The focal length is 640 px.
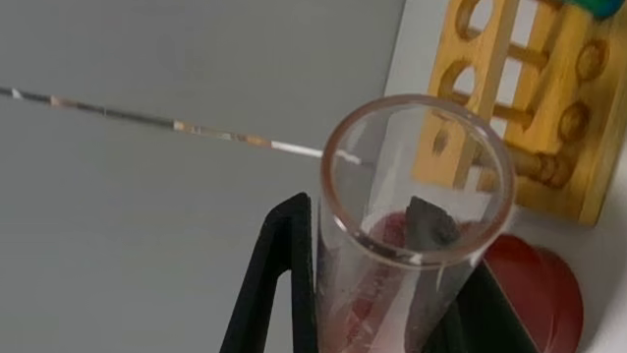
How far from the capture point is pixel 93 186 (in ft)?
1.365

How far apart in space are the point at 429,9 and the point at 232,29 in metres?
0.138

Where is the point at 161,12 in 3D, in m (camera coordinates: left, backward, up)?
(0.098, -0.417, 0.104)

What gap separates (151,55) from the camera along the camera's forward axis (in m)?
0.419

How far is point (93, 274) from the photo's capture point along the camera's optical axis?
1.396ft

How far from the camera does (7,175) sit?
39.2cm

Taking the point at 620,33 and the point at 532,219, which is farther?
the point at 532,219

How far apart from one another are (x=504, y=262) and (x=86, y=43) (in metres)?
0.282

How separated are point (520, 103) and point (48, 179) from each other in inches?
11.32

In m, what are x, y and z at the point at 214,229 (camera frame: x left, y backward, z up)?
(0.072, -0.457, -0.039)

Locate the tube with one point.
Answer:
(359, 352)

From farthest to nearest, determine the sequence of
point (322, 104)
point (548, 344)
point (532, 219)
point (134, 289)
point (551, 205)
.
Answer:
point (322, 104) > point (134, 289) > point (532, 219) > point (551, 205) > point (548, 344)

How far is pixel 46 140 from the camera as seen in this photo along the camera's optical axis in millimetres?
399

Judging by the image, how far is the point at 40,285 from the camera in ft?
1.351

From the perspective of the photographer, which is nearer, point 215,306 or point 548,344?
point 548,344

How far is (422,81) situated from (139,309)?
10.08 inches

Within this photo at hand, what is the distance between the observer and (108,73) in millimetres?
409

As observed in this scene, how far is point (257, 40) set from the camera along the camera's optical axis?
1.467 feet
